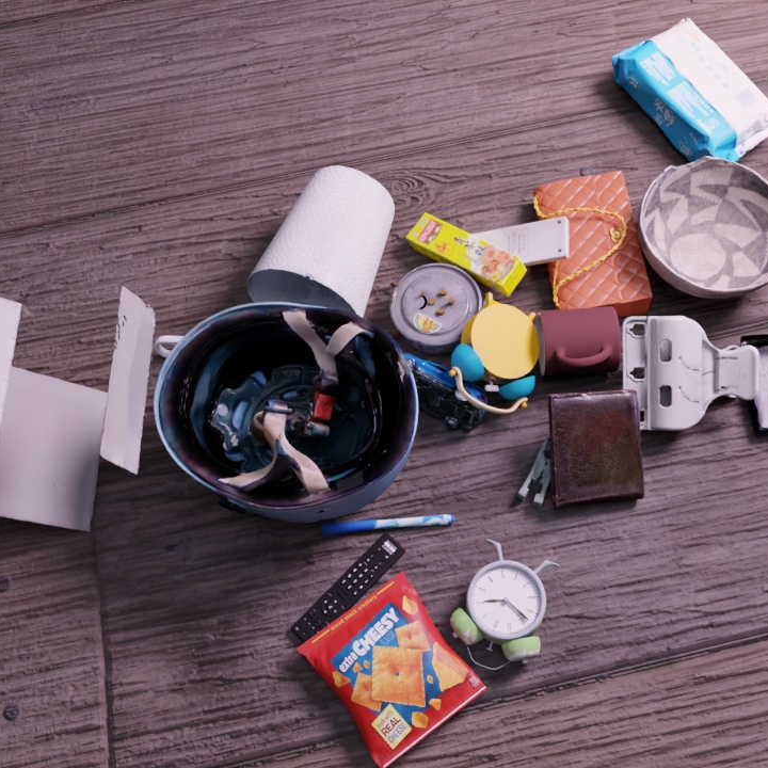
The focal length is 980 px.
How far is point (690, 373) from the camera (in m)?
1.023
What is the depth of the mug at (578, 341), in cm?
107.2
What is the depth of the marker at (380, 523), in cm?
104.3
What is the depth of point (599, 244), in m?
1.114
